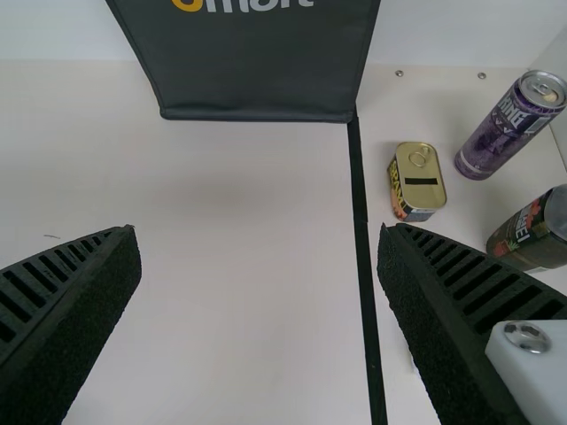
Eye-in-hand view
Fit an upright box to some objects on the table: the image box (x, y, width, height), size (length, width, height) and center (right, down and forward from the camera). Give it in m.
yellow rectangular tin can: [388, 142, 59, 80], [0.105, 0.064, 0.046], [0.174, -0.037, 0.471] m

